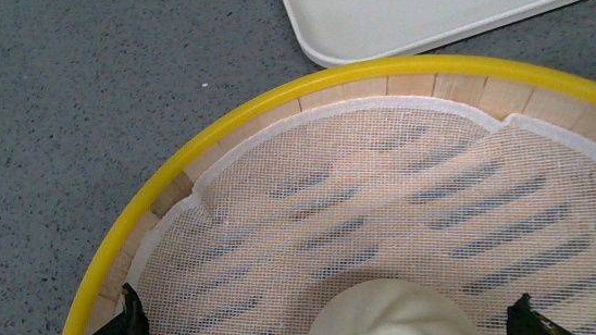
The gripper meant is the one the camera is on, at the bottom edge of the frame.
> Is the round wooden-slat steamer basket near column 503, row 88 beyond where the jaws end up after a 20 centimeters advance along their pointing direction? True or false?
false
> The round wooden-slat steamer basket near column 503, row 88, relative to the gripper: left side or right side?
right
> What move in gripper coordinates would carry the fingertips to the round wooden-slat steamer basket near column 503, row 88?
right: 7.0 centimeters, then up: 3.5 centimeters, then forward: 8.2 centimeters
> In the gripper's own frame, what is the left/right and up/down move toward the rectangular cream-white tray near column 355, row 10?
right: 3.4 centimeters, then up: 5.3 centimeters
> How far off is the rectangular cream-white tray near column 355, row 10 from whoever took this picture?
25.8 centimeters
